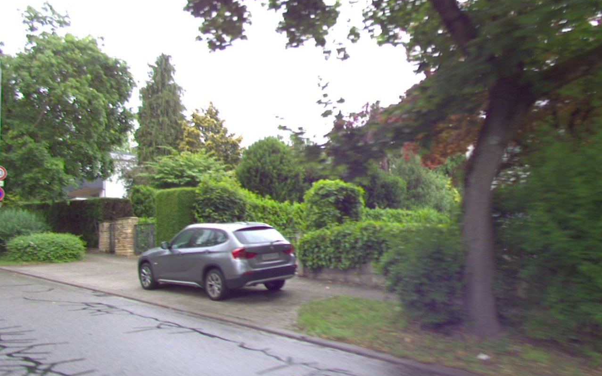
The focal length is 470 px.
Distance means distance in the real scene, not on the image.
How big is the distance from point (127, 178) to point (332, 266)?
34471 mm

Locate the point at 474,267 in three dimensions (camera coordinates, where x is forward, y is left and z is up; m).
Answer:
(5.90, -2.27, -1.00)

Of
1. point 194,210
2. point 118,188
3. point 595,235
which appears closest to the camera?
point 595,235

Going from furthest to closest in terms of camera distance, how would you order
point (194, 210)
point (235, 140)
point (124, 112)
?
point (235, 140)
point (124, 112)
point (194, 210)

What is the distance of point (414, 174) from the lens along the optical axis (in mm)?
28706

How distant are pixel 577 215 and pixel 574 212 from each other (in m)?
0.05

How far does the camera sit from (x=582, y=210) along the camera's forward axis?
15.1 ft

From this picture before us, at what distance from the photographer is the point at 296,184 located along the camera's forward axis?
20671 mm

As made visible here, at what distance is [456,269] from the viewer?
5.86 m

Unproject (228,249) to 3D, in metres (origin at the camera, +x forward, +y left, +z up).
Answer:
(9.52, 1.42, -1.19)

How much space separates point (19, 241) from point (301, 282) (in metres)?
13.2

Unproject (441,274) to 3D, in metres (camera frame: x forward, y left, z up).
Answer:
(5.80, -1.79, -1.07)

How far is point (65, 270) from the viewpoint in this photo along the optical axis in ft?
53.7

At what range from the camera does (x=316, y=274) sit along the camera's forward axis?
40.5 ft

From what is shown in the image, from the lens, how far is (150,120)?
44818 millimetres

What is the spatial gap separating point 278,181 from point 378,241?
944 cm

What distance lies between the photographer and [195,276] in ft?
33.2

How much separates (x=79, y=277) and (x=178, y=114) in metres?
32.2

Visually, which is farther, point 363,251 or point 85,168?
point 85,168

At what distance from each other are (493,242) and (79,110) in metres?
24.4

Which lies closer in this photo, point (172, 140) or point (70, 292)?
point (70, 292)

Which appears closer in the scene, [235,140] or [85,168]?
[85,168]

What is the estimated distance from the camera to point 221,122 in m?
44.2
